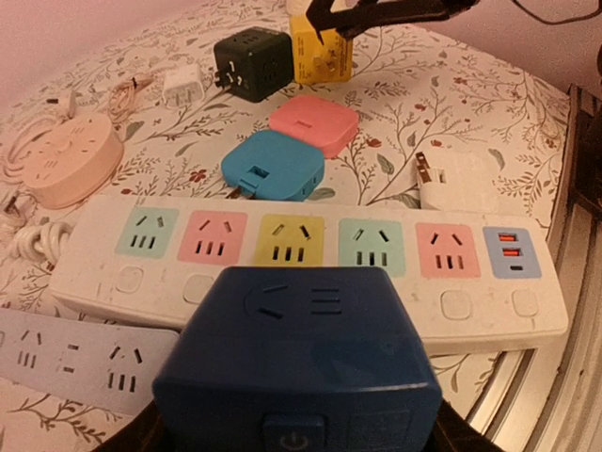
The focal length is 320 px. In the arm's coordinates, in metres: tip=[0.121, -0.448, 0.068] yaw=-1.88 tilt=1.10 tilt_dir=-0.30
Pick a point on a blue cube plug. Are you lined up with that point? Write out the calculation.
Blue cube plug: pixel (306, 360)
Where the gripper would land if it went straight down: (299, 384)
Gap right in the image ≈ 0.002 m
Gap up in the image ≈ -0.002 m
Image right, in the arm's axes = (cos(yaw), sin(yaw)) = (cos(-1.88), sin(-1.88)) = (-0.304, -0.953)
Image up, in the arm's axes = (-sin(yaw), cos(yaw)) = (0.953, -0.304)
Move = gap right × image right + gap up × image up = 0.002 × (-0.304, -0.953) + (-0.002) × (0.953, -0.304) = (-0.003, -0.001) m
Goal = tip + move = (0.121, -0.448) + (-0.003, -0.001) = (0.118, -0.449) m
Length of the move = √((-0.003)² + (-0.001)²) = 0.003 m
Lined up (within 0.02 m)? 0.003 < 0.02, so yes
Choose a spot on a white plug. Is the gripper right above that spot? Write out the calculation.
White plug: pixel (454, 179)
Where the gripper would land if it went straight down: (299, 384)
Gap right in the image ≈ 0.107 m
Gap up in the image ≈ 0.132 m
Image right, in the arm's axes = (cos(yaw), sin(yaw)) = (cos(-1.88), sin(-1.88)) = (-0.304, -0.953)
Image up, in the arm's axes = (-sin(yaw), cos(yaw)) = (0.953, -0.304)
Move = gap right × image right + gap up × image up = 0.107 × (-0.304, -0.953) + 0.132 × (0.953, -0.304) = (0.093, -0.142) m
Goal = tip + move = (0.121, -0.448) + (0.093, -0.142) = (0.214, -0.590) m
Length of the move = √(0.093² + (-0.142)²) = 0.170 m
Lined up (within 0.02 m)? 0.170 ≥ 0.02, so no
